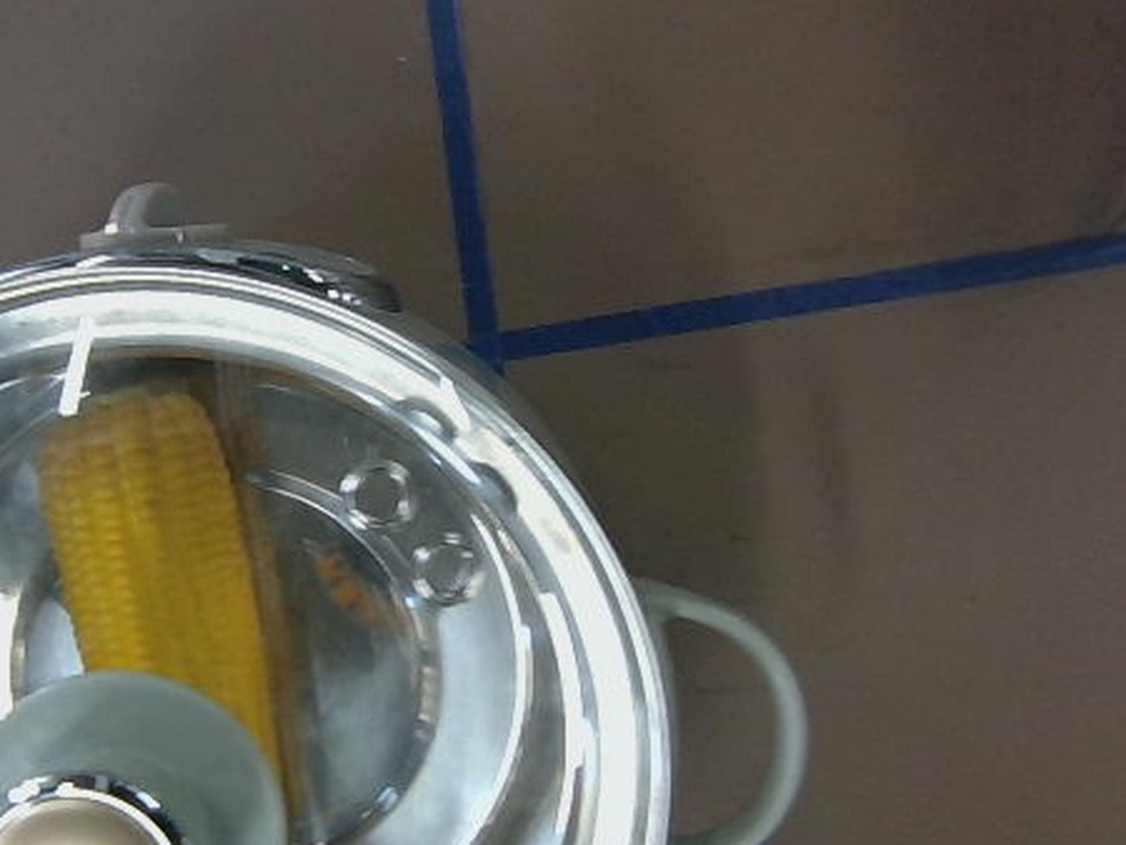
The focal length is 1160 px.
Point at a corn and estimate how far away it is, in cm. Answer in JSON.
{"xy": [136, 493], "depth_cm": 30.1}
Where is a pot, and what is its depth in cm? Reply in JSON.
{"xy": [153, 593], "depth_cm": 30.4}
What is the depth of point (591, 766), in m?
0.274
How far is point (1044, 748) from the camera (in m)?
0.396
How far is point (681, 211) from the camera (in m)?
0.375
